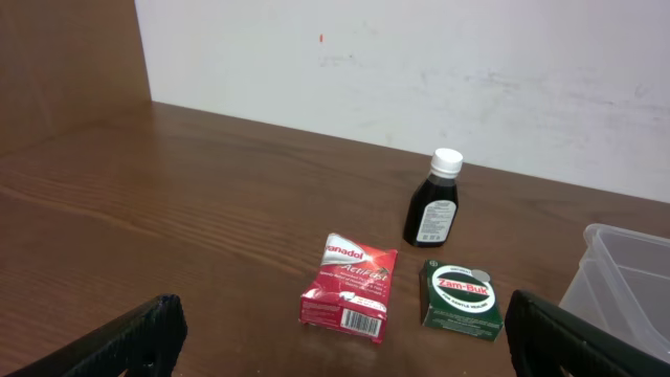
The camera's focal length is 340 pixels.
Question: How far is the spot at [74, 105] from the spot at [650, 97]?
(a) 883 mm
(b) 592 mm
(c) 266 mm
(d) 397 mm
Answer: (a) 883 mm

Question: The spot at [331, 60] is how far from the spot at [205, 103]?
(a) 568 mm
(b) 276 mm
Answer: (b) 276 mm

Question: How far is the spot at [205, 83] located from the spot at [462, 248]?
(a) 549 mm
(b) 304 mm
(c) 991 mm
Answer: (a) 549 mm

